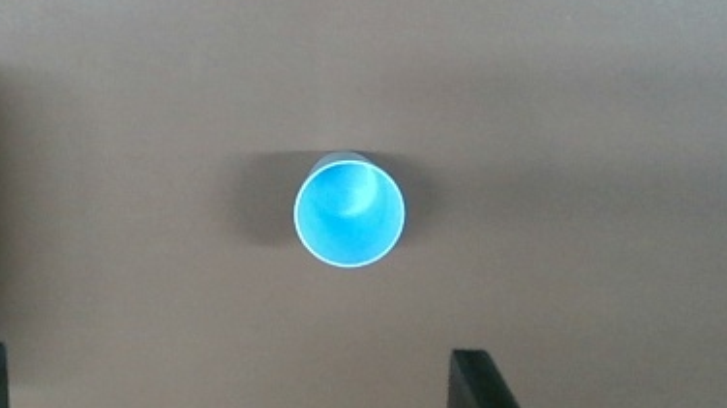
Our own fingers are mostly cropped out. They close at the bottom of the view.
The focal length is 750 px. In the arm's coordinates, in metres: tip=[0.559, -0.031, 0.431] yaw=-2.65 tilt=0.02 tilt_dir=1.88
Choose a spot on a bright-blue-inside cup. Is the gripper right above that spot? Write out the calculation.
Bright-blue-inside cup: at (350, 205)
Going straight down, the gripper lands at: (266, 124)
Gap right in the image ≈ 0.066 m
Gap up in the image ≈ -0.066 m
Image right, in the arm's axes = (cos(yaw), sin(yaw)) = (cos(-2.65), sin(-2.65)) = (-0.882, -0.472)
Image up, in the arm's axes = (-sin(yaw), cos(yaw)) = (0.472, -0.882)
Move = gap right × image right + gap up × image up = 0.066 × (-0.882, -0.472) + (-0.066) × (0.472, -0.882) = (-0.089, 0.027) m
Target = tip + move = (0.559, -0.031) + (-0.089, 0.027) = (0.470, -0.004) m
Length of the move = √((-0.089)² + 0.027²) = 0.093 m
Lined up (within 0.02 m)? 0.093 ≥ 0.02, so no
